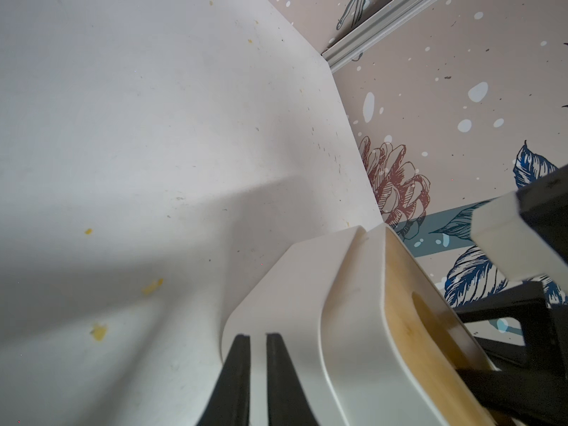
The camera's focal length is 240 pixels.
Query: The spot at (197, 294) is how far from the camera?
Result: 12.4 cm
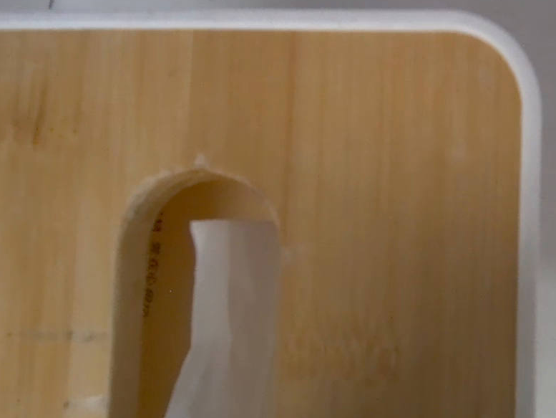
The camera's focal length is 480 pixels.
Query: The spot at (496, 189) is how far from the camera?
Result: 7.7 cm
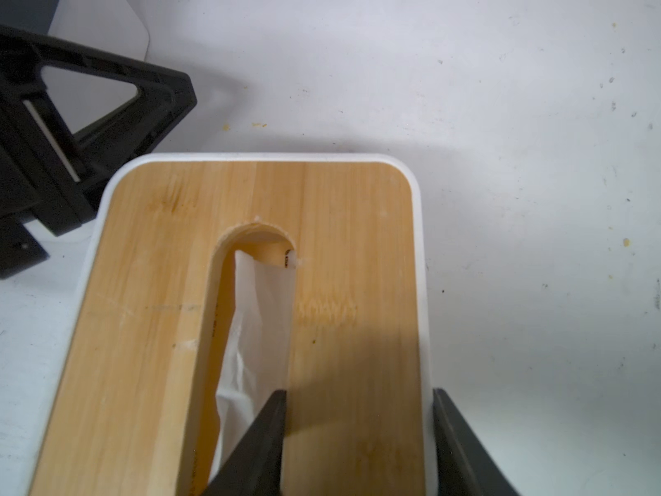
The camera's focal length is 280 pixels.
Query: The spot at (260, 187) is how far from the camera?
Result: 11.5 cm
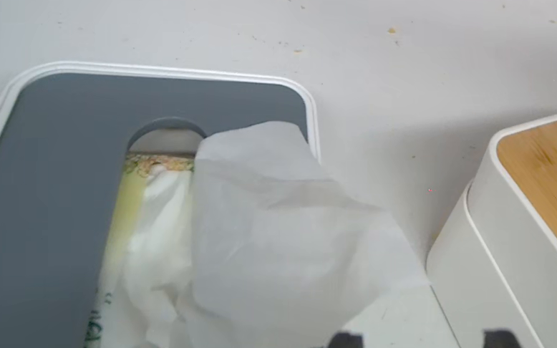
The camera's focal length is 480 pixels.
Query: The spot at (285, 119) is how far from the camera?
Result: 23.6 cm
